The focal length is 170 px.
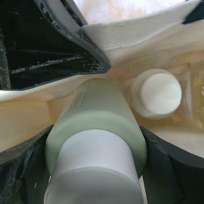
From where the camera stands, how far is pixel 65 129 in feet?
0.33

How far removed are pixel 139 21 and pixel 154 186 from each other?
0.317 feet

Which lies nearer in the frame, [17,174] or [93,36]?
[17,174]

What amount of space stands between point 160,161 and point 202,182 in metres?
0.03

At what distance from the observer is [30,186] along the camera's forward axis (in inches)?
3.19

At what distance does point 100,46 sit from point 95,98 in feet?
0.12

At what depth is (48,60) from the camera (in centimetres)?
10.5

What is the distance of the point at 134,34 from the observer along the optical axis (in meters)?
0.11

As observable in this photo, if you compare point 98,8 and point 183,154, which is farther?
point 98,8

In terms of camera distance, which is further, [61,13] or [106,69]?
[106,69]

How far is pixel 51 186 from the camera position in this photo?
2.87 inches

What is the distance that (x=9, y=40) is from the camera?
0.08 metres

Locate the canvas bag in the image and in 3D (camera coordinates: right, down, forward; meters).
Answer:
[144, 30], at (0.028, -0.048, 0.110)

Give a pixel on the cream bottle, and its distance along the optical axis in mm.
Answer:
(159, 93), 191 mm

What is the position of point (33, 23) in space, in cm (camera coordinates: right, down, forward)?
(-3.1, -3.5, 7.4)

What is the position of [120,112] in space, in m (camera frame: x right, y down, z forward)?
(0.012, 0.007, 0.105)

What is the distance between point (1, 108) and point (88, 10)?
0.27 m

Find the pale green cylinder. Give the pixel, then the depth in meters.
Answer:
(97, 114), 0.099 meters

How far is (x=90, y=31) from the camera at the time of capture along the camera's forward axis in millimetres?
103

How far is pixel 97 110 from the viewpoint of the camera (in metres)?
0.10
